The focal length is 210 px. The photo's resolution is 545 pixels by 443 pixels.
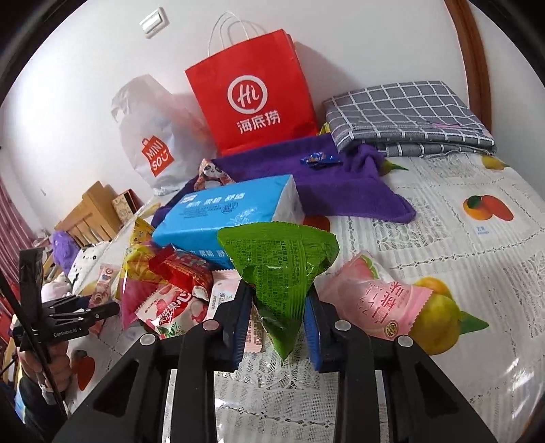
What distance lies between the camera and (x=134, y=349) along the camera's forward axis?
0.06 m

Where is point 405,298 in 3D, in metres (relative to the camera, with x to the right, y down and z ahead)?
(0.083, 0.043, 0.112)

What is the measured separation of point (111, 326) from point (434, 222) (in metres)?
0.40

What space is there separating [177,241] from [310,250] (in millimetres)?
156

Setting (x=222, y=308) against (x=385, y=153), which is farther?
(x=385, y=153)

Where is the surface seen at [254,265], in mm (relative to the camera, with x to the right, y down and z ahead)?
(-11, 16, 102)

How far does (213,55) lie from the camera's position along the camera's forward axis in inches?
11.72

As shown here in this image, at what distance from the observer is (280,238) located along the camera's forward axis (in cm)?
10.2

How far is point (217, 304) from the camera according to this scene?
0.15 meters

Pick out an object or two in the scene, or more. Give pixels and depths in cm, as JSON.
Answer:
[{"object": "blue tissue pack", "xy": [224, 214], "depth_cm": 18.2}, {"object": "pink snack packet", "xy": [378, 303], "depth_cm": 11.5}, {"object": "green triangular snack", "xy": [278, 269], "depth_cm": 10.0}, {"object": "red paper bag", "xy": [252, 99], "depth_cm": 35.6}]

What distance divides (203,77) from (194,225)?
354mm

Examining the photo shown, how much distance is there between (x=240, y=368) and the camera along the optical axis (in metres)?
0.12

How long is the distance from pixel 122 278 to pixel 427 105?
59.1cm

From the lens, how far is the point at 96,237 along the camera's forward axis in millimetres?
952

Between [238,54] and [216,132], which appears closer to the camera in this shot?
[238,54]

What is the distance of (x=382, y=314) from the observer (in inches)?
4.34

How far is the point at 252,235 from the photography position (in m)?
0.10

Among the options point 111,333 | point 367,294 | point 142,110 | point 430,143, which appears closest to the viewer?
point 367,294
